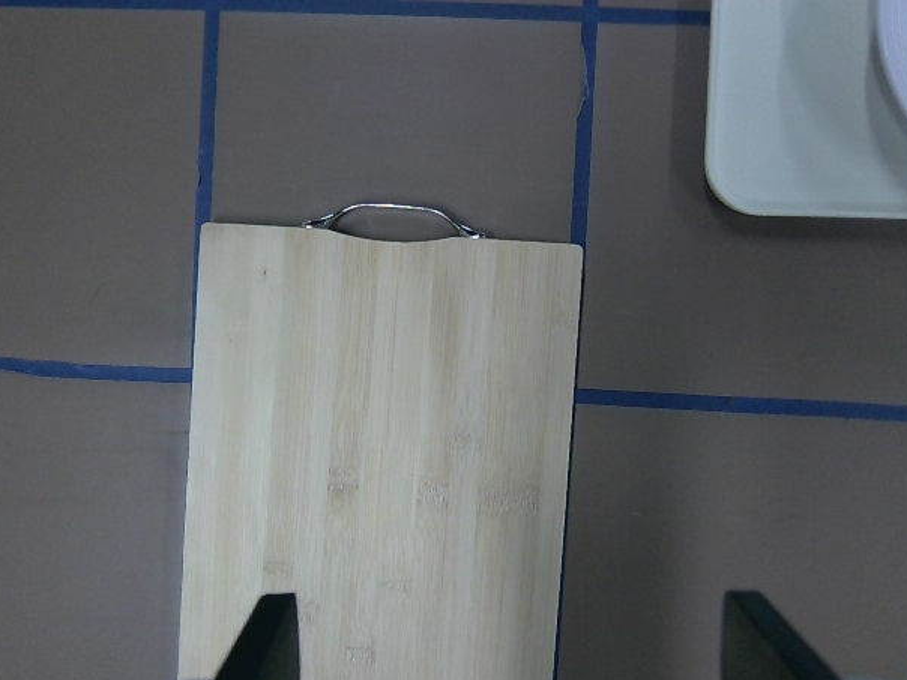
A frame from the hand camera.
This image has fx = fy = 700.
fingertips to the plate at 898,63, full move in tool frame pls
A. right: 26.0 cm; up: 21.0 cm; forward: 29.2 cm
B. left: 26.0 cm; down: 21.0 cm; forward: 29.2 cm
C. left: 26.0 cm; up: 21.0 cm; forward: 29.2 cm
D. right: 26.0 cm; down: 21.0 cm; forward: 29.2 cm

A

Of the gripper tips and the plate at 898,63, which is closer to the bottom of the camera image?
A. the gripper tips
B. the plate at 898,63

A

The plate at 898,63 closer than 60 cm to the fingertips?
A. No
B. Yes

B

